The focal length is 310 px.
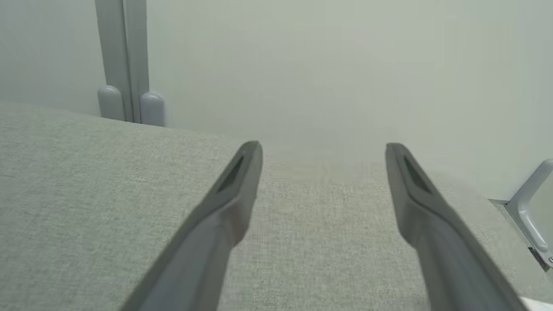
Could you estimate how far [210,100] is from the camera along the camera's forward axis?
60.5 centimetres

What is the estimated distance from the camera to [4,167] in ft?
0.854

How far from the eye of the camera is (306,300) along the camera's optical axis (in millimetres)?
217

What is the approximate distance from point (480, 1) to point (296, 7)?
0.312 meters

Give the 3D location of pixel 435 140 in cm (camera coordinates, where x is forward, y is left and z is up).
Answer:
(64.4, -34.3, 3.1)

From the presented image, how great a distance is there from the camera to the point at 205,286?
70 mm

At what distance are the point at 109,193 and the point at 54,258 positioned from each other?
0.059 metres

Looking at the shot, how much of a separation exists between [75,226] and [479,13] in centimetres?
61.4

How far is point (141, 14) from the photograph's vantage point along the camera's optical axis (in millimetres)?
509

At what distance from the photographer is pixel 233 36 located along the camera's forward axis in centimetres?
52.5

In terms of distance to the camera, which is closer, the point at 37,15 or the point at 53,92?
the point at 37,15

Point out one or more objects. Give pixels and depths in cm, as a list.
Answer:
- grey post [119,13]: 51.1 cm

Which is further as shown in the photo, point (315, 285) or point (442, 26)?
point (442, 26)

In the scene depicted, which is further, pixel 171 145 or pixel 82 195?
pixel 171 145

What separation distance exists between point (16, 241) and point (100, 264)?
5.5cm

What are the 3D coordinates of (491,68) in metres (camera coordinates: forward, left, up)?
(0.539, -0.408, 0.164)

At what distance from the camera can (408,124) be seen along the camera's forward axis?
0.620 meters

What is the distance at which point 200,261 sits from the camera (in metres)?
0.072
